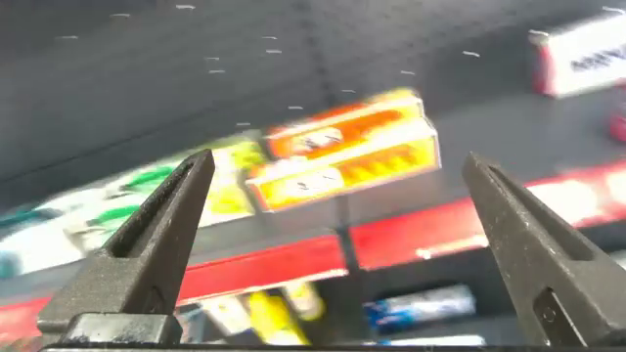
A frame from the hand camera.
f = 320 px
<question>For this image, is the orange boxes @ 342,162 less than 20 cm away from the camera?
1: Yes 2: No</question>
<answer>2</answer>
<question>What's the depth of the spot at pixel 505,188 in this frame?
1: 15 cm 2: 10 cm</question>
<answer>2</answer>
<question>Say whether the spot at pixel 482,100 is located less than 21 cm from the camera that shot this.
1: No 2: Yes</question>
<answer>1</answer>
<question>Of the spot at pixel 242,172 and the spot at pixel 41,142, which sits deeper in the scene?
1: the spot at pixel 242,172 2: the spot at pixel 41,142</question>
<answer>2</answer>
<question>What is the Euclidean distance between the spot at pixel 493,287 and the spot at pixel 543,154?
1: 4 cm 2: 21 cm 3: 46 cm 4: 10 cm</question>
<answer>3</answer>
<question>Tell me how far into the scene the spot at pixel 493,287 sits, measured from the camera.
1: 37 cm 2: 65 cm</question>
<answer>2</answer>
